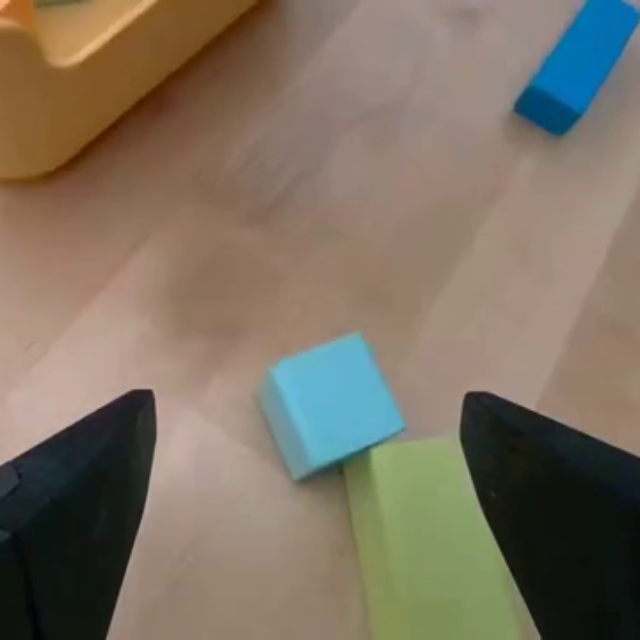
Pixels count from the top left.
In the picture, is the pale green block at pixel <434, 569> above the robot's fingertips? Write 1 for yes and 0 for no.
0.
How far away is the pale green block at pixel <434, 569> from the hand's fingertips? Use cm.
6.3 centimeters.
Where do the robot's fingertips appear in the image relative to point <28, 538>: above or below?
Above.
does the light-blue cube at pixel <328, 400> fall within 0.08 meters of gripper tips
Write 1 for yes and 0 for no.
1
